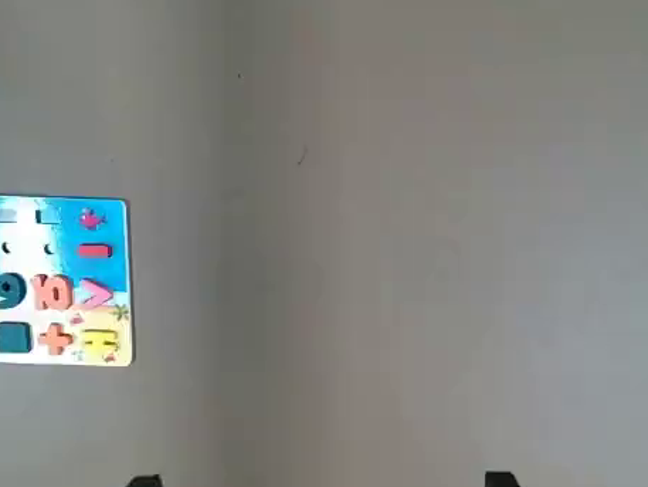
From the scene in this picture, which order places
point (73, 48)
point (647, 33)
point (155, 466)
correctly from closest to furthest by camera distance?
1. point (647, 33)
2. point (73, 48)
3. point (155, 466)

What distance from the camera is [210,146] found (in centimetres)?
56.9

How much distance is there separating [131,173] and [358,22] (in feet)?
0.893

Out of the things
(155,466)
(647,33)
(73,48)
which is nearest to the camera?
(647,33)

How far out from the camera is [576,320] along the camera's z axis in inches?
21.79

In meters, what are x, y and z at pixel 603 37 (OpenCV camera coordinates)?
(0.269, -0.198, 0.524)

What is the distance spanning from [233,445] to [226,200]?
26.7 centimetres

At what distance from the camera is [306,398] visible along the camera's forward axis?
58.6 cm

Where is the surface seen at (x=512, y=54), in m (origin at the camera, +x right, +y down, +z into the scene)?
(0.183, -0.182, 0.533)

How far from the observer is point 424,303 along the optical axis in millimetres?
565

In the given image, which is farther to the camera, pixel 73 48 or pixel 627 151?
pixel 73 48

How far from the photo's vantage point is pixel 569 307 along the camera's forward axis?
553mm

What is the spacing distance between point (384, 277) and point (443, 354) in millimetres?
103

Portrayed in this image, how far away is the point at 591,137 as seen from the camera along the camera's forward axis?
534mm

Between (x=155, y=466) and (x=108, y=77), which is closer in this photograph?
(x=108, y=77)

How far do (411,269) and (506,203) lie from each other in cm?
11.6

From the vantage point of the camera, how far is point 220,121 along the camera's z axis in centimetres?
56.6

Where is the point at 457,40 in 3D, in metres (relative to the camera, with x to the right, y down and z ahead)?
(0.129, -0.195, 0.536)

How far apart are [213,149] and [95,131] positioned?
0.120 m

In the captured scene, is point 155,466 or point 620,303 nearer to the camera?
point 620,303

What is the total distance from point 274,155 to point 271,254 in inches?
3.96

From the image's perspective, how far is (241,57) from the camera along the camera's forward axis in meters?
0.557

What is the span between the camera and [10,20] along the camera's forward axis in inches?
22.46
